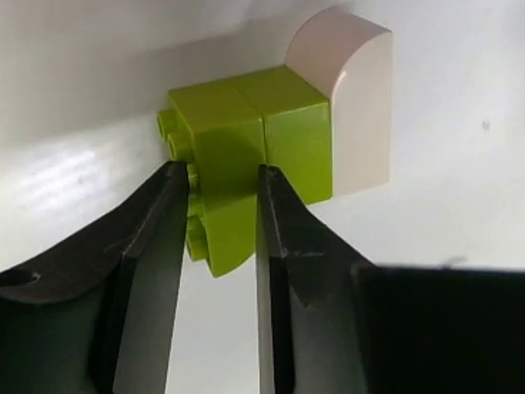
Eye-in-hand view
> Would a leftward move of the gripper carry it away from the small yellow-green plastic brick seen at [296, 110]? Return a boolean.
true
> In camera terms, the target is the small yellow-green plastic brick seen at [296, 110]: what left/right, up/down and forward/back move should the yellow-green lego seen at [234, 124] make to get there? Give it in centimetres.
right by 1.6 cm; up by 0.4 cm; forward by 0.4 cm
